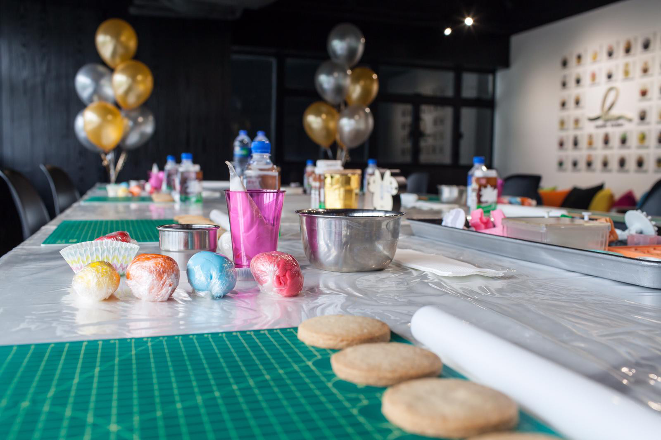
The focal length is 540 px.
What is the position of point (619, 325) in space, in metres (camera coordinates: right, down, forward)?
(0.28, 0.10, 0.53)

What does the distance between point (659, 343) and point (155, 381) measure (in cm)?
42

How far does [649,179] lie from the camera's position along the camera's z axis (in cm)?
526

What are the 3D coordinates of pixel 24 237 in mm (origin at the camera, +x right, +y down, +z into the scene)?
(-1249, 73, 2211)

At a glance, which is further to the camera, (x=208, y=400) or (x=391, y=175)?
(x=391, y=175)

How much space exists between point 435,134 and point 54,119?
459 cm

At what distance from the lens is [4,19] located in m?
5.33

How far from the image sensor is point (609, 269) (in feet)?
2.45

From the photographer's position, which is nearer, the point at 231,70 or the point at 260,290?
the point at 260,290

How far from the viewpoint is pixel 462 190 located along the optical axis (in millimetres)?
2443

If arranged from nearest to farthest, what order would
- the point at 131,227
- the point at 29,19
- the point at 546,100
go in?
the point at 131,227, the point at 29,19, the point at 546,100

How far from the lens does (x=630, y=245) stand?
104 centimetres

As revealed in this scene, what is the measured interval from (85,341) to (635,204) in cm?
559

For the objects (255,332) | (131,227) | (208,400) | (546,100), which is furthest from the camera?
(546,100)

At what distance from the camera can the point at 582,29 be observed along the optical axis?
6.06 metres

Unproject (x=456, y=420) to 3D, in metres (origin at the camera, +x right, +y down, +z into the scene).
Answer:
(0.07, 0.11, 0.30)

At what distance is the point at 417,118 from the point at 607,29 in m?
2.37

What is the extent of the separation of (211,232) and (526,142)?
6.87 meters

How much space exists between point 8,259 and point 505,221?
0.85m

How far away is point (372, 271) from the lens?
808mm

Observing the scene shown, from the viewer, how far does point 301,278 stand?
65 centimetres

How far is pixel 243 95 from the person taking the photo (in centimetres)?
643

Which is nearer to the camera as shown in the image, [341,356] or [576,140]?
[341,356]
